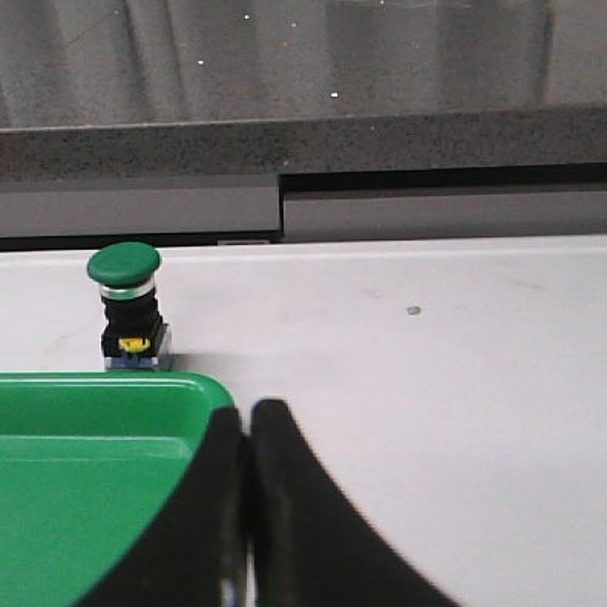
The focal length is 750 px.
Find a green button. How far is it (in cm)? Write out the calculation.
Position in the image: (126, 264)
Opposite edges: (88, 265), (158, 265)
Size in the image = 158 - 88 = 70 px
Physical size ≈ 3.6 cm
Depth = focal length · physical size / size in the image = 750 · 3.6 / 70 = 38.6 cm
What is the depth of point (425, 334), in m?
0.443
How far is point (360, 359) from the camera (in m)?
0.427
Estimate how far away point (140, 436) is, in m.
0.380
